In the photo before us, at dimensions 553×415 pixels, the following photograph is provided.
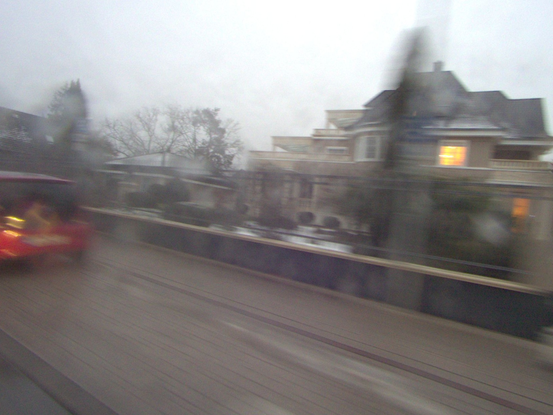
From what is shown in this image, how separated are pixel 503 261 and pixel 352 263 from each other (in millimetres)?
2366

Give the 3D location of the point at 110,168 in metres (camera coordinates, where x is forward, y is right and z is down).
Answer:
(10.40, -4.98, -1.13)

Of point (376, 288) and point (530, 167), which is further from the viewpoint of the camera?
point (530, 167)

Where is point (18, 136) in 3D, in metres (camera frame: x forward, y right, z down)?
(34.77, -25.64, -6.75)

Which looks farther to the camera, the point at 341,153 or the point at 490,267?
the point at 341,153

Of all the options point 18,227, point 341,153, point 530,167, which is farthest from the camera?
point 341,153

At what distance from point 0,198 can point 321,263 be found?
5.03 m

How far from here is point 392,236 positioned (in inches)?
258

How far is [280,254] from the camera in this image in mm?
6823

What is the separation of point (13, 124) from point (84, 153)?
1317 inches

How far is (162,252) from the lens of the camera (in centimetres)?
792

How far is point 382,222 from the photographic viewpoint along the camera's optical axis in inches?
268

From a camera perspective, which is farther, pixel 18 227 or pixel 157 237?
pixel 157 237

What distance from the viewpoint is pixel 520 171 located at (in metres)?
22.3

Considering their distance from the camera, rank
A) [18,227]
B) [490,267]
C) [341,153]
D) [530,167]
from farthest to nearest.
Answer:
[341,153] → [530,167] → [490,267] → [18,227]

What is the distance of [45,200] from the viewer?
524 centimetres

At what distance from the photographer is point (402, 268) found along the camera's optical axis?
544cm

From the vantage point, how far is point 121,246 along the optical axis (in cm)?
817

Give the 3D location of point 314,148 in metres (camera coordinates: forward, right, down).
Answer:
(31.72, 3.53, -5.26)

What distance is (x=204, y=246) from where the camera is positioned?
7.98 meters

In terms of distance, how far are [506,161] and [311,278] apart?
22.6 metres

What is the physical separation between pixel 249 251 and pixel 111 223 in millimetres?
5015

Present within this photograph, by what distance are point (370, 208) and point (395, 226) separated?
0.65m
